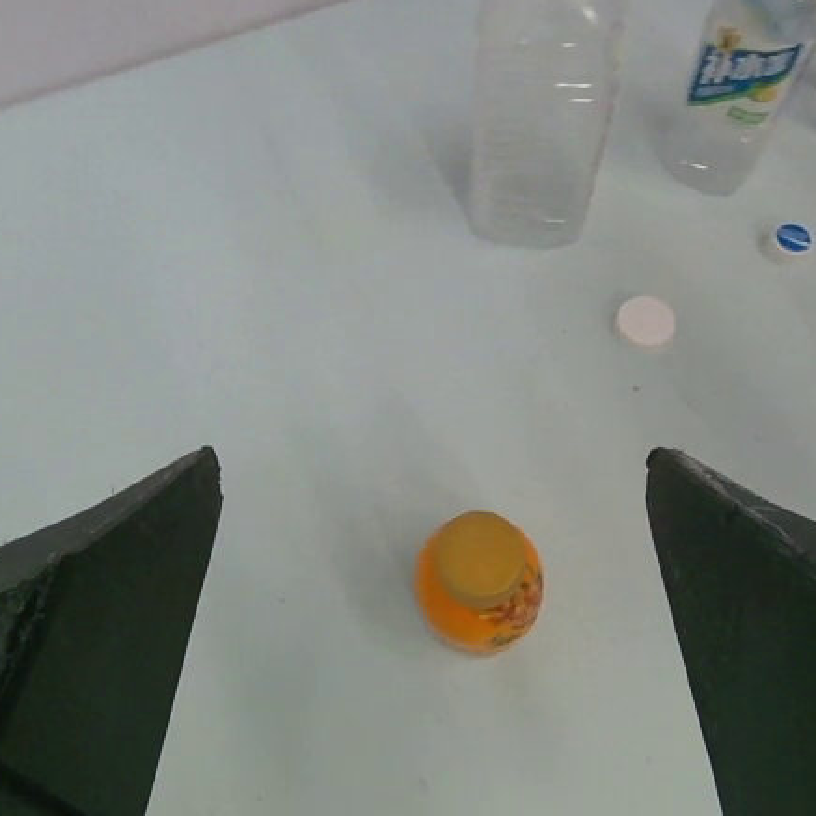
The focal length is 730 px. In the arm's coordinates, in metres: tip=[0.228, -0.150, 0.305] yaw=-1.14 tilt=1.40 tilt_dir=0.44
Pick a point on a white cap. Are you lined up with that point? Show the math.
White cap: pixel (647, 323)
Where the gripper would land if it went straight down: (462, 668)
Error right in the image ≈ 0.130 m
Error up in the image ≈ 0.215 m
Image right, in the arm's axes = (cos(yaw), sin(yaw)) = (cos(-1.14), sin(-1.14)) = (0.418, -0.909)
Image up, in the arm's axes = (-sin(yaw), cos(yaw)) = (0.909, 0.418)
Move = error right × image right + error up × image up = 0.130 × (0.418, -0.909) + 0.215 × (0.909, 0.418) = (0.250, -0.028) m
New position = tip + move = (0.228, -0.150) + (0.250, -0.028) = (0.478, -0.178) m
Distance to move = √(0.250² + (-0.028)²) = 0.252 m
Lined up (within 0.02 m)? 0.252 ≥ 0.02, so no
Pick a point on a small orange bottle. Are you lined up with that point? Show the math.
Small orange bottle: pixel (477, 584)
Where the gripper would land if it went straight down: (462, 668)
Error right in the image ≈ 0.010 m
Error up in the image ≈ 0.019 m
Image right, in the arm's axes = (cos(yaw), sin(yaw)) = (cos(-1.14), sin(-1.14)) = (0.418, -0.909)
Image up, in the arm's axes = (-sin(yaw), cos(yaw)) = (0.909, 0.418)
Move = error right × image right + error up × image up = 0.010 × (0.418, -0.909) + 0.019 × (0.909, 0.418) = (0.021, -0.001) m
New position = tip + move = (0.228, -0.150) + (0.021, -0.001) = (0.249, -0.151) m
Distance to move = √(0.021² + (-0.001)²) = 0.021 m
Lined up (within 0.02 m)? 0.021 ≥ 0.02, so no
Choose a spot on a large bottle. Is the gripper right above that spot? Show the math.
Large bottle: pixel (552, 15)
Where the gripper would land if it went straight down: (462, 668)
Error right in the image ≈ 0.057 m
Error up in the image ≈ 0.293 m
Image right, in the arm's axes = (cos(yaw), sin(yaw)) = (cos(-1.14), sin(-1.14)) = (0.418, -0.909)
Image up, in the arm's axes = (-sin(yaw), cos(yaw)) = (0.909, 0.418)
Move = error right × image right + error up × image up = 0.057 × (0.418, -0.909) + 0.293 × (0.909, 0.418) = (0.290, 0.071) m
New position = tip + move = (0.228, -0.150) + (0.290, 0.071) = (0.518, -0.079) m
Distance to move = √(0.290² + 0.071²) = 0.299 m
Lined up (within 0.02 m)? 0.299 ≥ 0.02, so no
